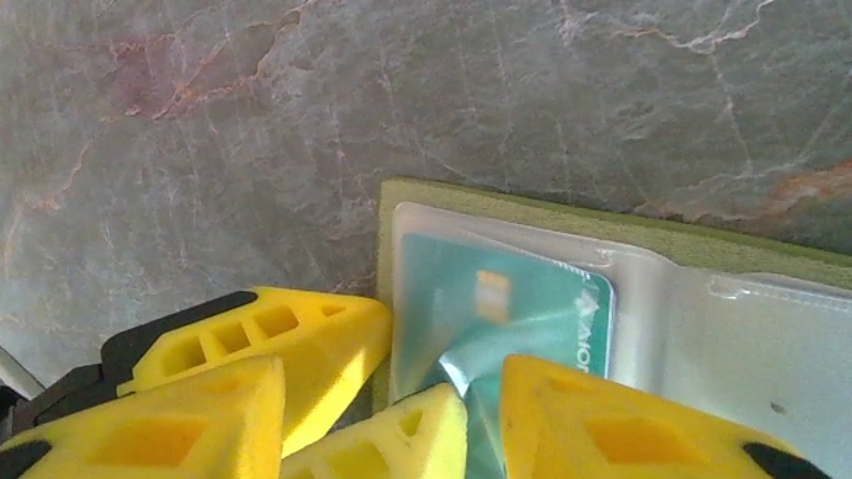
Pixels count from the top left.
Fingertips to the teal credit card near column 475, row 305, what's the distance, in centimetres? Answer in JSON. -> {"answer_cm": 4.1}
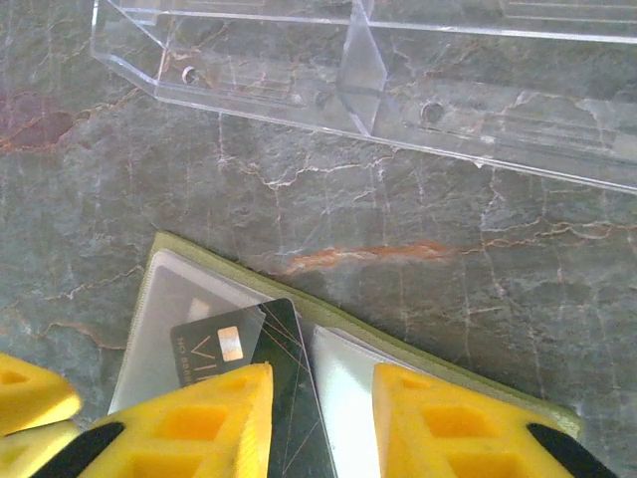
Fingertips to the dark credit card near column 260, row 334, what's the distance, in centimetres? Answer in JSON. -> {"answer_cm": 4.0}
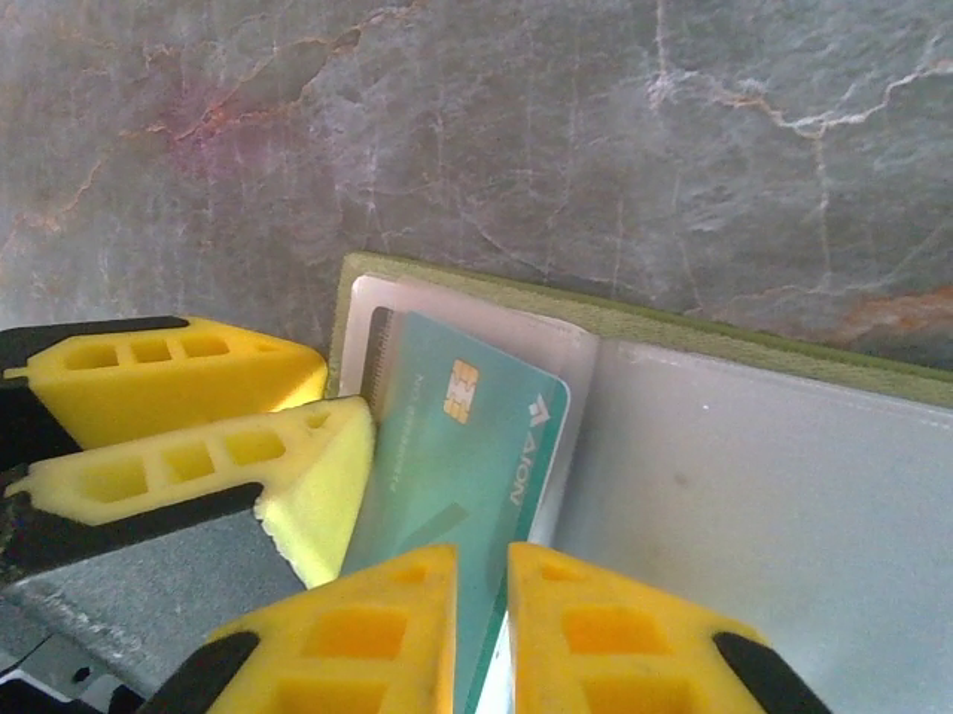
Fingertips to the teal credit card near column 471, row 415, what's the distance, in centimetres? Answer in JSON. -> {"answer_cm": 2.9}
